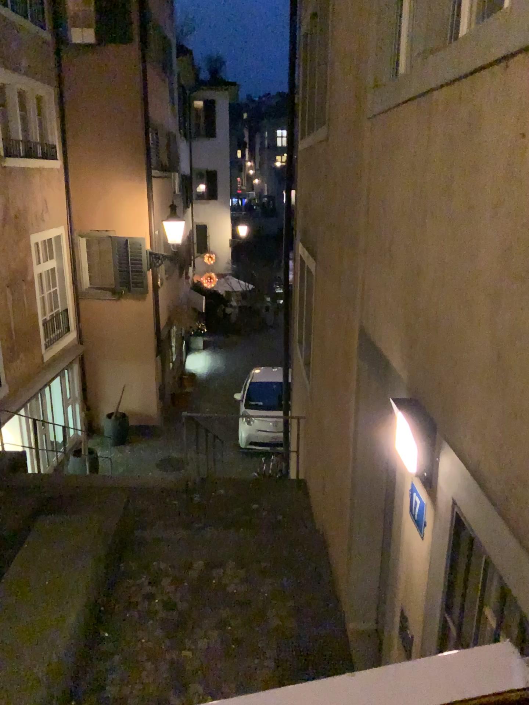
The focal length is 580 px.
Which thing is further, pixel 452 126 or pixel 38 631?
pixel 38 631

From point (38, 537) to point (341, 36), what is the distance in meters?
4.05

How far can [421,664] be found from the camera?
60 centimetres

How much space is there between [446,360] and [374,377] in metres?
1.28

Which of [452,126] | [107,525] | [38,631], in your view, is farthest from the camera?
[107,525]

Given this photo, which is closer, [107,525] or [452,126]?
[452,126]

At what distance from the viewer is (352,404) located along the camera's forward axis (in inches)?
151

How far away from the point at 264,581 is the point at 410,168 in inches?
141

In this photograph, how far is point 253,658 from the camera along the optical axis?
13.0ft

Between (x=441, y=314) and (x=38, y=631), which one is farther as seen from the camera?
(x=38, y=631)

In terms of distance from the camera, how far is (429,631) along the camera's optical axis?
217 cm

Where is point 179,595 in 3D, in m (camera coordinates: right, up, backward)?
(-0.66, -1.96, -4.56)

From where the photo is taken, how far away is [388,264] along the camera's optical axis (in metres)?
2.87

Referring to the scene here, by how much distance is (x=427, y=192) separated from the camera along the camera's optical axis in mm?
2217

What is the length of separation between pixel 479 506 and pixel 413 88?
163 centimetres

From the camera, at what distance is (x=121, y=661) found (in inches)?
154

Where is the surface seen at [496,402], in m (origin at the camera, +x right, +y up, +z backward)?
(0.64, -0.16, -1.59)

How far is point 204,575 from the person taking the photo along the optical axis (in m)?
4.80

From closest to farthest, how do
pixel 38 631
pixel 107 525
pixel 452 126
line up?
pixel 452 126
pixel 38 631
pixel 107 525

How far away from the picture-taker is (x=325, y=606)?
175 inches

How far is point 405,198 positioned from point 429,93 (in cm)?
50

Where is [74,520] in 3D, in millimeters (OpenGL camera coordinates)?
(-1468, -1366, -4520)

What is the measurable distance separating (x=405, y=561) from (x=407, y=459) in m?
0.54
